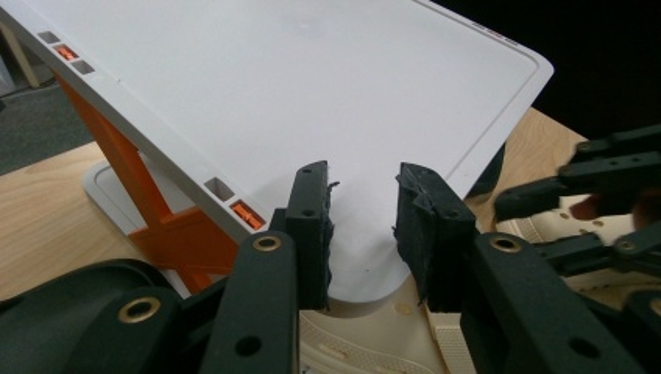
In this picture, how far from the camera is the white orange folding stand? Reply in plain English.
The white orange folding stand has a depth from the camera of 5.4 inches.
